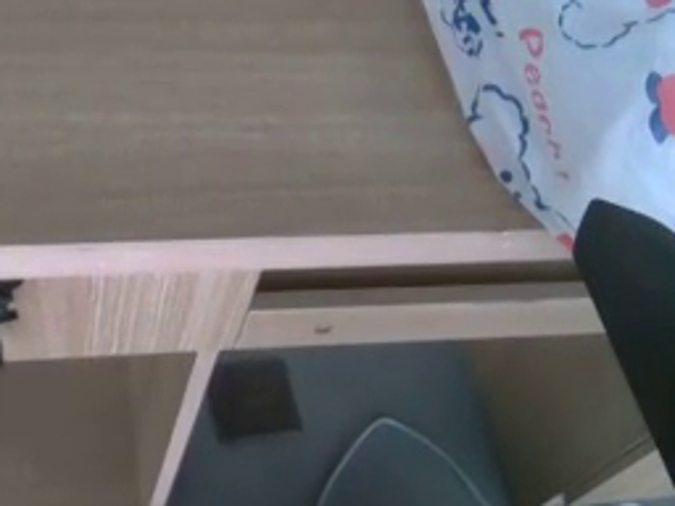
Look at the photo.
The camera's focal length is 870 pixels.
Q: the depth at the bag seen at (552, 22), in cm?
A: 42.1 centimetres.
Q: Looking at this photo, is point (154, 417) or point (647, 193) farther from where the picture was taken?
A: Point (154, 417).
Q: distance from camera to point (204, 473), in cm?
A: 109.0 centimetres.
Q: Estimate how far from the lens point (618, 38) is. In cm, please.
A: 40.8 centimetres.
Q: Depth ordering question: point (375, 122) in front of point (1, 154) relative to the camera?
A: No.
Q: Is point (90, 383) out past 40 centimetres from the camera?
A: Yes.
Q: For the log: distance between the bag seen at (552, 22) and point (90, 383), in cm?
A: 73.1 centimetres.
